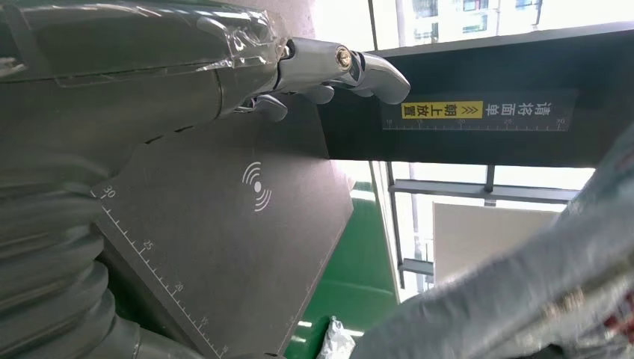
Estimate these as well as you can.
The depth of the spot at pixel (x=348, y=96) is 44.7 centimetres.
